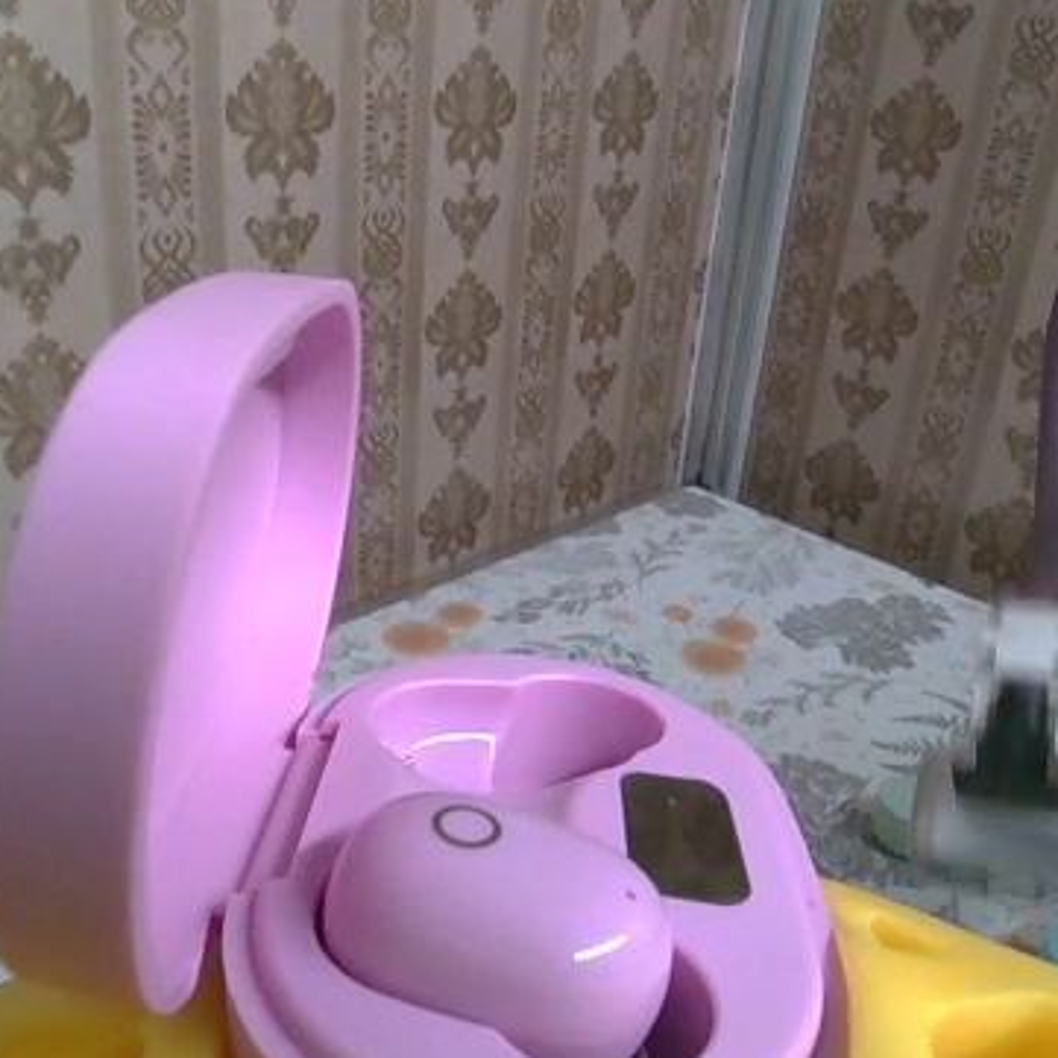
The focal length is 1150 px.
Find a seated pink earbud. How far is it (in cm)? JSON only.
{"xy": [473, 909], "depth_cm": 6.3}
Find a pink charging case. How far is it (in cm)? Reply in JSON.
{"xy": [127, 874], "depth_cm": 5.3}
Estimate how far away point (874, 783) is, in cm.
59.8
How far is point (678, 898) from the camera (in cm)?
7.4
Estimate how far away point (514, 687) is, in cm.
10.3
